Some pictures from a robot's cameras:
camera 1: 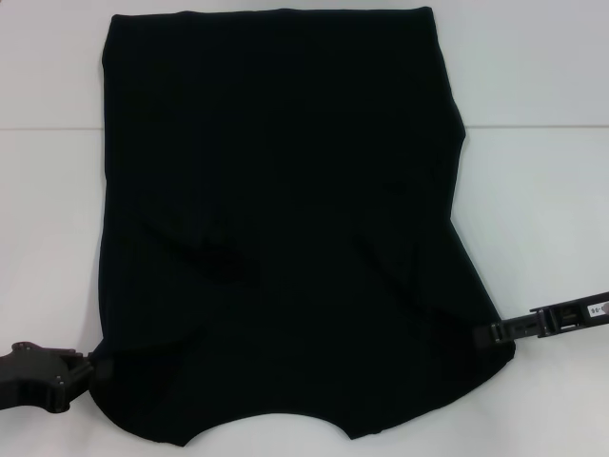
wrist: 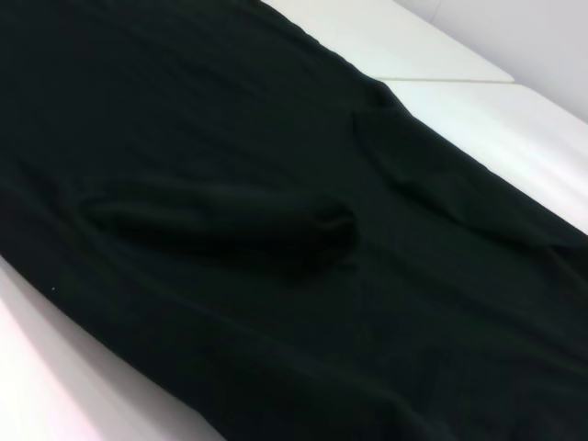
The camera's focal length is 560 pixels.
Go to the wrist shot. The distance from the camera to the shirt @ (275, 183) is 38.8 centimetres.
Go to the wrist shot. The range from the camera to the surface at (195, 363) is 24.3 centimetres.
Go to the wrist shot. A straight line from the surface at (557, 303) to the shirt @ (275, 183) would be 21.6 centimetres long.
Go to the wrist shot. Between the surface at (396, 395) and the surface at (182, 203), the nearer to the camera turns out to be the surface at (396, 395).
